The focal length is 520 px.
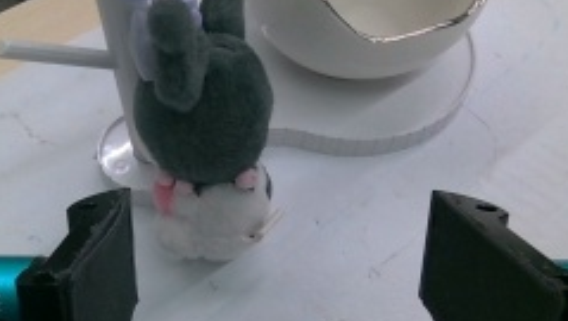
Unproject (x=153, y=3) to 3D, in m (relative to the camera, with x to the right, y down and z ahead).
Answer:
(-0.042, -0.050, 0.165)

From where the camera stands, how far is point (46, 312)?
0.07 m

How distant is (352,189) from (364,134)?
0.03m

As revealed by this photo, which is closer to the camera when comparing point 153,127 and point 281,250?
point 153,127

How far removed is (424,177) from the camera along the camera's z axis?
29.8 centimetres

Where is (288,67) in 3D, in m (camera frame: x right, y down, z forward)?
(0.002, -0.055, 0.317)

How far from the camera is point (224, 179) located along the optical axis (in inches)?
8.60

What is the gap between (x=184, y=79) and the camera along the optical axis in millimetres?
176

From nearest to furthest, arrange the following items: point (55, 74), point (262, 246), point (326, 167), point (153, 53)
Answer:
1. point (153, 53)
2. point (262, 246)
3. point (326, 167)
4. point (55, 74)

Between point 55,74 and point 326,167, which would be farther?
point 55,74

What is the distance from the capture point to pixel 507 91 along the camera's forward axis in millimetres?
342

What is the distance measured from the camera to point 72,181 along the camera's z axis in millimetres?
273

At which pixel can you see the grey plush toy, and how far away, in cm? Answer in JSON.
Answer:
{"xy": [203, 120], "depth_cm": 19.3}

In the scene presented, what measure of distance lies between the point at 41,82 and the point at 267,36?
0.14 m

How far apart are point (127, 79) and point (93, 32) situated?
153mm

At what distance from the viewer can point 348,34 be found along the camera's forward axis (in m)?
0.26

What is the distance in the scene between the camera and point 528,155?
0.31 m

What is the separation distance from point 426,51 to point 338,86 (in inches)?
2.16
